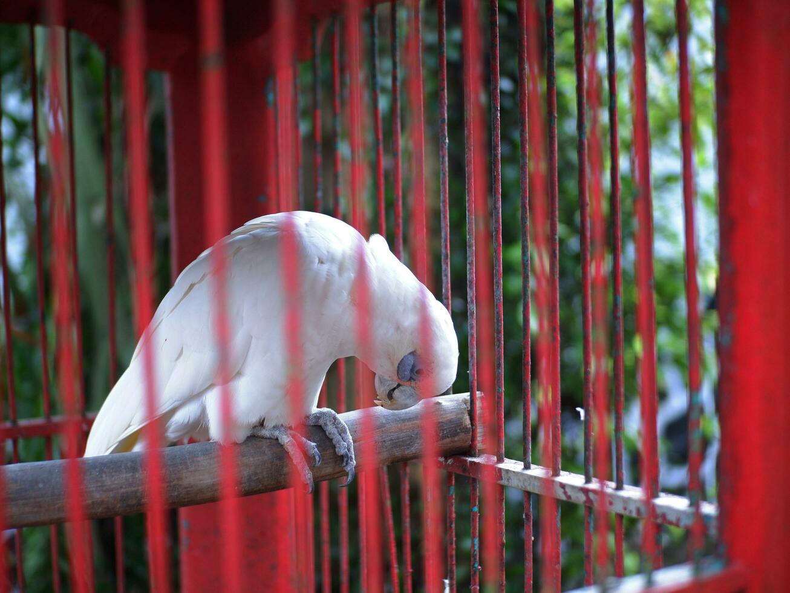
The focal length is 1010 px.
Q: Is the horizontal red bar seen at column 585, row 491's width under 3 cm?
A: Yes.
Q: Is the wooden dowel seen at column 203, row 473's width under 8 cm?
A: Yes.
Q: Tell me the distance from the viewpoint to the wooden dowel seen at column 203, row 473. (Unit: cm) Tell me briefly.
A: 62.1 cm from the camera.
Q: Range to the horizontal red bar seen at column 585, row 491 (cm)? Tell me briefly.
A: 61.9 cm from the camera.
